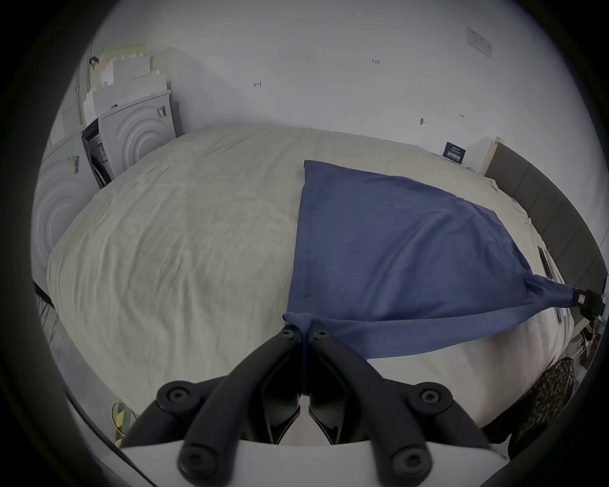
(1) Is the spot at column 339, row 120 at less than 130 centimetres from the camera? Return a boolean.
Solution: true
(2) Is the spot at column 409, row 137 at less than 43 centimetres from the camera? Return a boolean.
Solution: false
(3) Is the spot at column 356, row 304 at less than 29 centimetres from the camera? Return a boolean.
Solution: true
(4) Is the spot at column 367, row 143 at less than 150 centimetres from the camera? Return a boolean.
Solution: true
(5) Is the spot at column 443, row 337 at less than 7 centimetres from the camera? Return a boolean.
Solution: false
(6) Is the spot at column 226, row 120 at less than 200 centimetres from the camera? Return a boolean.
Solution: true
